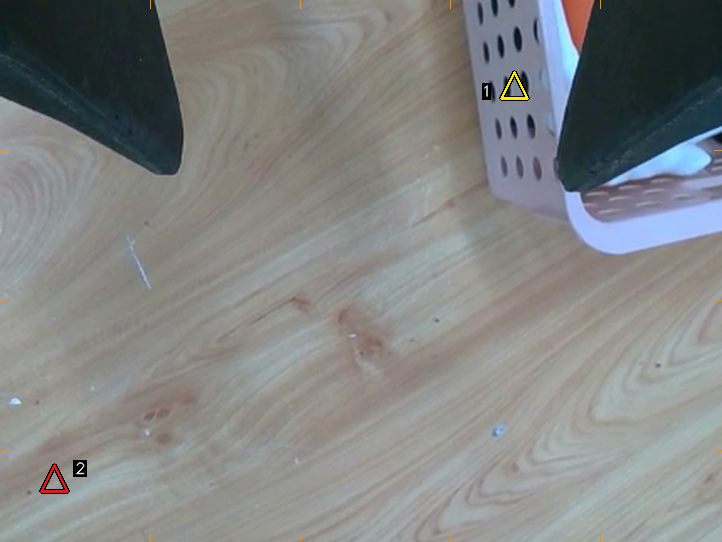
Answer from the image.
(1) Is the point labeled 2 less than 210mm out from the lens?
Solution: Nope.
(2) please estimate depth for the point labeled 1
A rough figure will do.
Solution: Roughly 231mm from the viewpoint.
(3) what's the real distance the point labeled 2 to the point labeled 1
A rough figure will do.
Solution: Roughly 233mm in a straight line.
